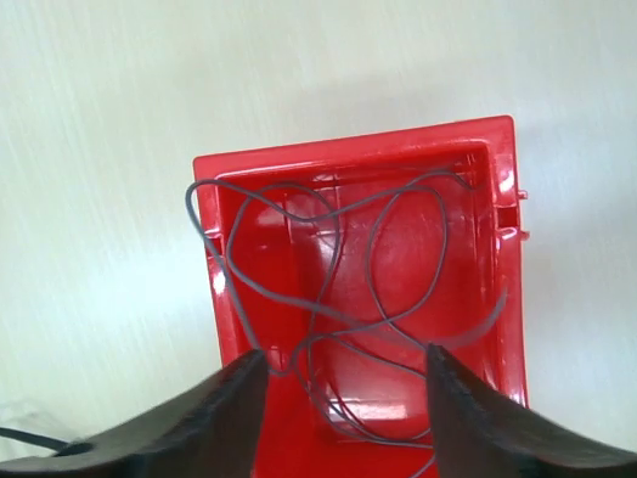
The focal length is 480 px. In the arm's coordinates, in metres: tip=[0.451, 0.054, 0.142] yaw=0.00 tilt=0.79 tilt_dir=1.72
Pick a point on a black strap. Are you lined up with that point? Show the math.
Black strap: at (4, 432)
Spot straight below the gripper: (384, 311)
Gap right in the image: about -0.250 m
Gap up in the image: about -0.081 m
Image right, in the arm's axes = (cos(yaw), sin(yaw)) = (cos(0.00), sin(0.00)) = (1.000, 0.000)
Image up, in the arm's axes = (-sin(yaw), cos(yaw)) = (0.000, 1.000)
Move = gap right * image right + gap up * image up = -0.250 * (1.000, 0.000) + (-0.081) * (0.000, 1.000) = (-0.250, -0.081) m
Target = tip + move = (0.451, 0.054) + (-0.250, -0.081) = (0.201, -0.027) m
Length of the move = sqrt((-0.250)^2 + (-0.081)^2) = 0.263 m
Lined up (within 0.02 m)? 0.263 >= 0.02, so no
